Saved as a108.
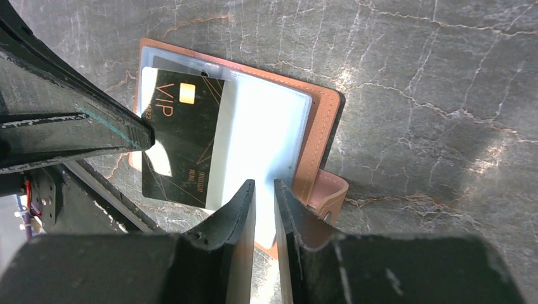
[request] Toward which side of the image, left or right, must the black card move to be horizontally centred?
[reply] right
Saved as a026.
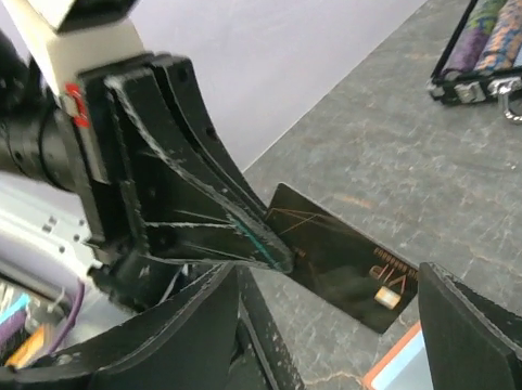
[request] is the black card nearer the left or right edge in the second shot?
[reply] right
